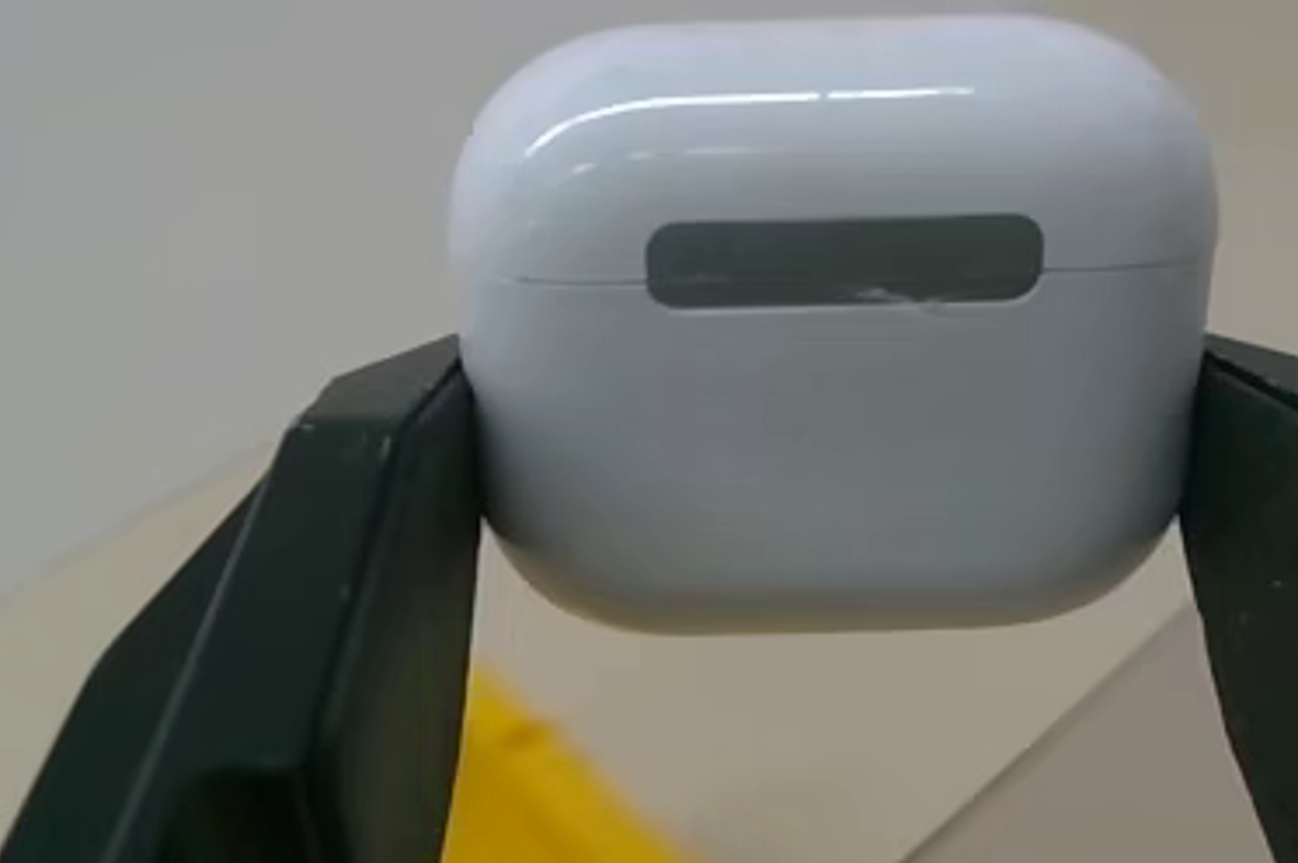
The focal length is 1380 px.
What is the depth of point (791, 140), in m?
0.08
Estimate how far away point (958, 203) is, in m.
0.08
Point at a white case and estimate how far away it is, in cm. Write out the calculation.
Location: (826, 321)
Edges: (459, 335), (1204, 315)
Size in pixels = √((1204 - 459)² + (335 - 315)²) = 745 px
True size ≈ 4.8 cm
Distance from the camera = focal length × true size / size in pixels = 1380 × 4.8 / 745 = 8.9 cm
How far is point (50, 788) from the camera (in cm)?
6.1
